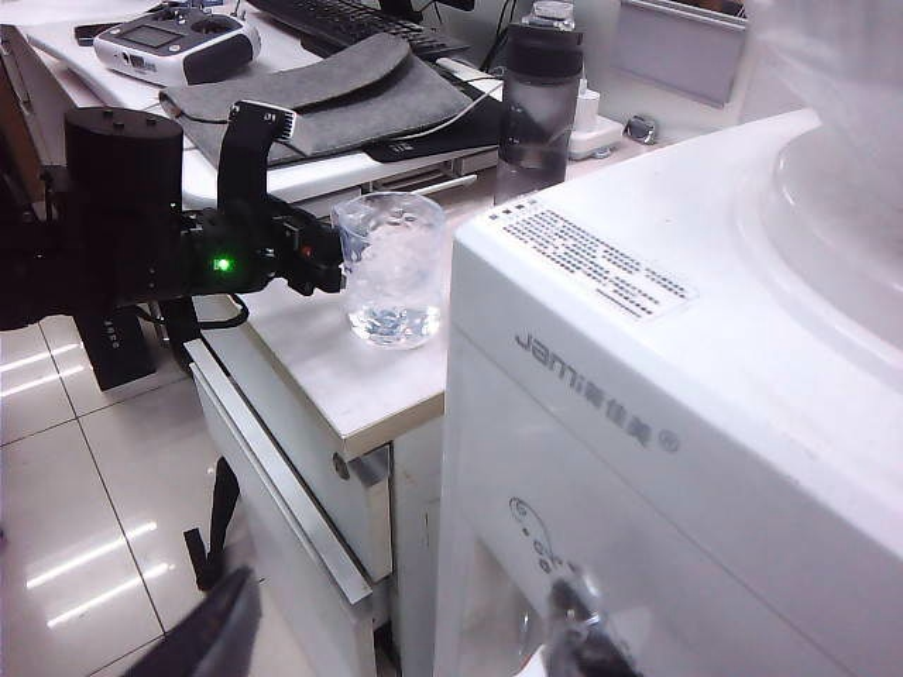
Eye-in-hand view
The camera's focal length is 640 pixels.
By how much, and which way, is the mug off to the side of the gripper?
The lateral move that lines the hand up with the mug is 2 inches left.

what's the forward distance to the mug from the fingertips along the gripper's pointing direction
The remaining forward travel before the fingers are even with the mug is 14 inches.

